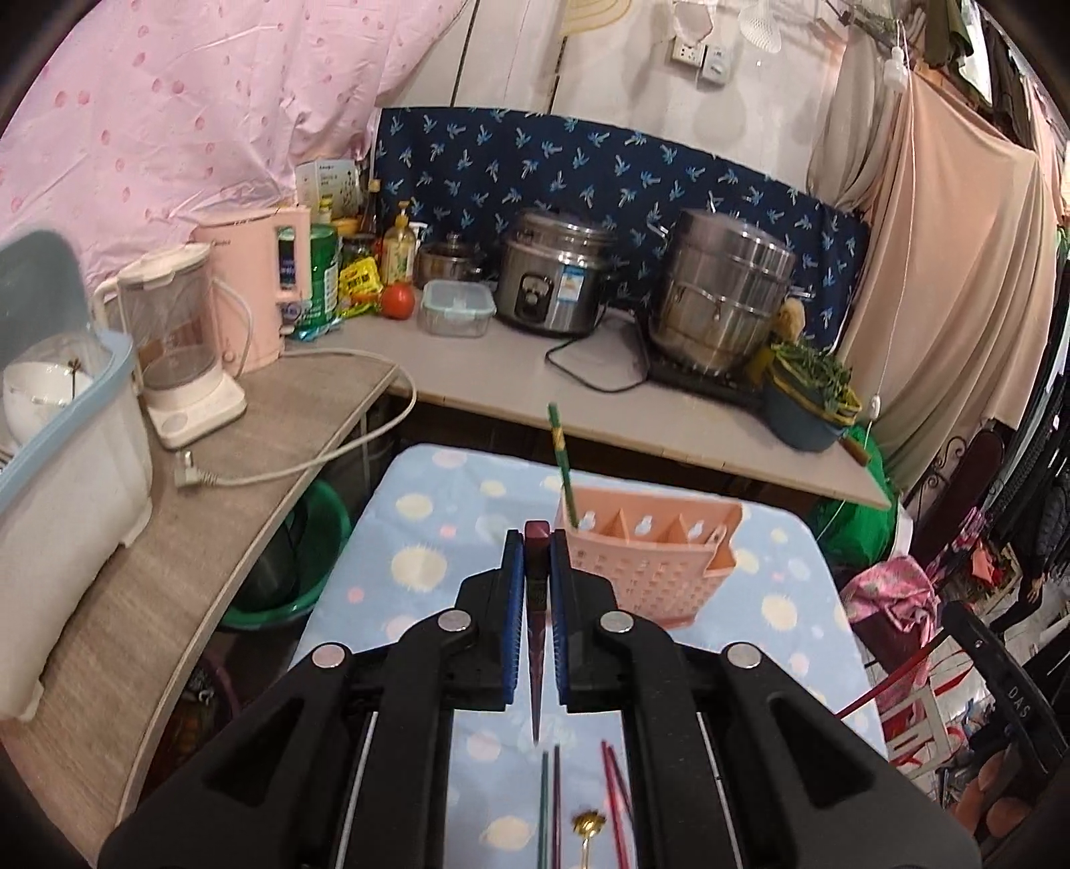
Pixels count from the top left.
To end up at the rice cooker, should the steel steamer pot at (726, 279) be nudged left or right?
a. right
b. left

b

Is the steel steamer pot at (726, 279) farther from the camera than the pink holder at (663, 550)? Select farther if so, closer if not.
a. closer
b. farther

b

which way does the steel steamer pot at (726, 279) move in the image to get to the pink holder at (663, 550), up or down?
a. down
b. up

a

